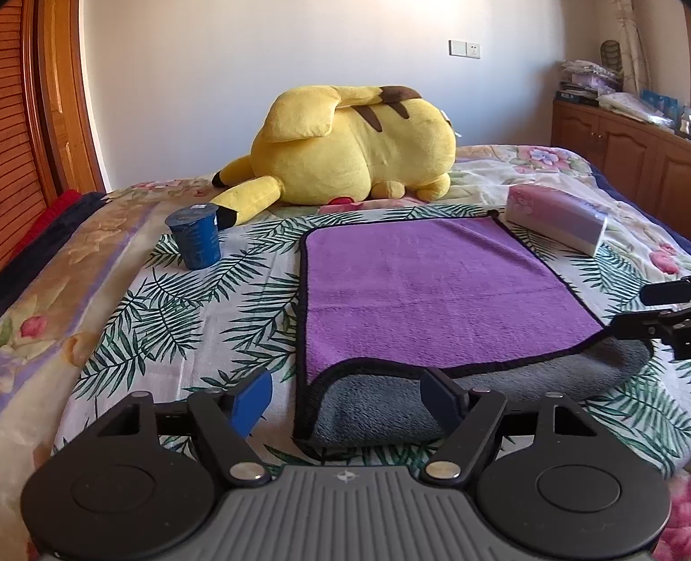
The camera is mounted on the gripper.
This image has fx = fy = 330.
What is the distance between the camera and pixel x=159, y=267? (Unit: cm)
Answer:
36.3 centimetres.
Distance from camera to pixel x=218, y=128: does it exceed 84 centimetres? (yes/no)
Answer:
Yes.
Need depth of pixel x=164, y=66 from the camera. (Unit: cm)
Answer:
111.9 centimetres.
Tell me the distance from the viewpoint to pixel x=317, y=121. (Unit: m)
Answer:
0.479 metres.
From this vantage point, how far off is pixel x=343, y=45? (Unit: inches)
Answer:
47.3 inches.
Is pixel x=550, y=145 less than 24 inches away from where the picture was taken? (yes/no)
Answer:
No.
